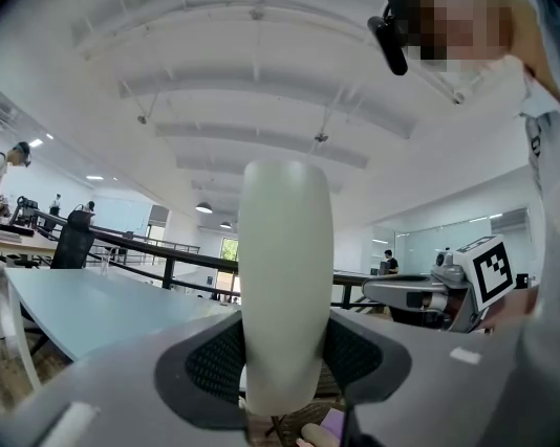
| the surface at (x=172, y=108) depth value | 266.9 cm |
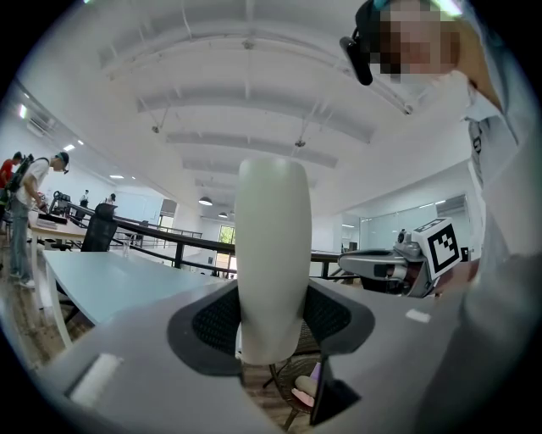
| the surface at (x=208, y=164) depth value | 479.0 cm |
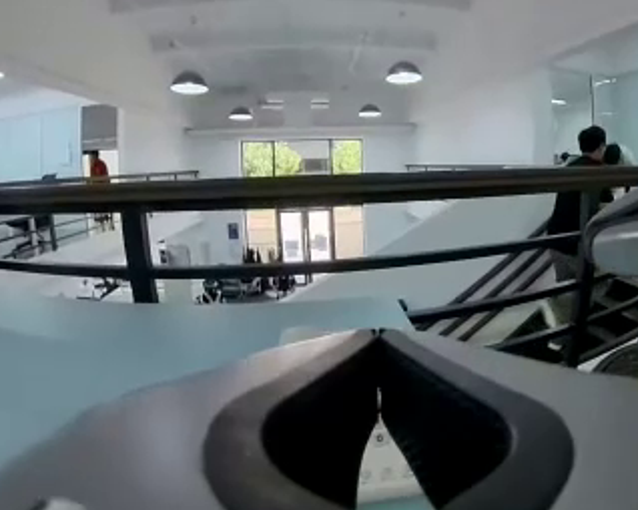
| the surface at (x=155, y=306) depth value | 72.7 cm |
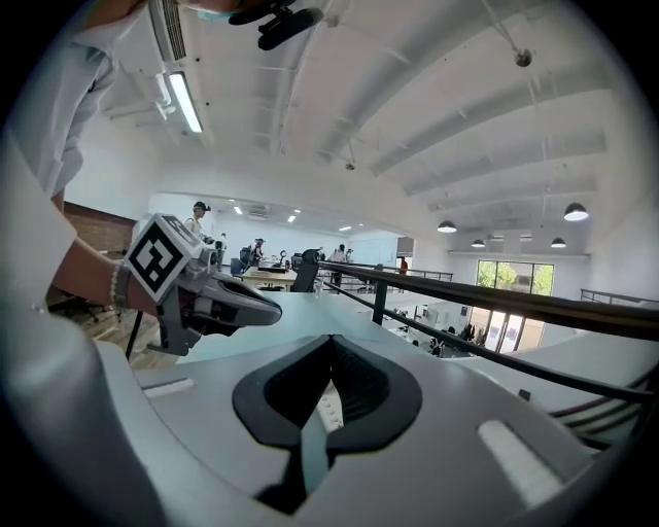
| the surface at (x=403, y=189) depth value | 498.7 cm |
